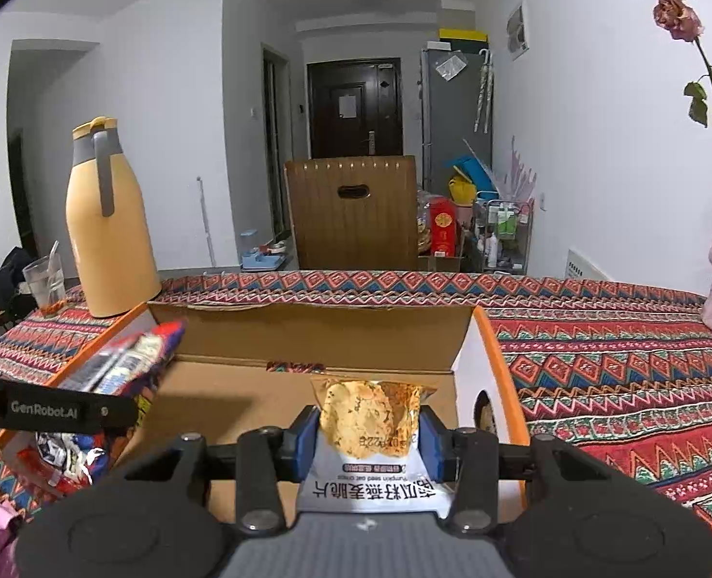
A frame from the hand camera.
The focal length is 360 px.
When the spot at pixel <259, 338> and the spot at pixel <243, 499> are compared by distance to the camera, the closer is the spot at pixel <243, 499>.
Measured from the camera, the spot at pixel <222, 204> is 2.6 m away.
Between the spot at pixel <221, 170> and the spot at pixel <511, 119>, the more distant from the lens is the spot at pixel <221, 170>.
Out of the spot at pixel <260, 46> and the spot at pixel <113, 528>, the one further from the camera is the spot at pixel <260, 46>.
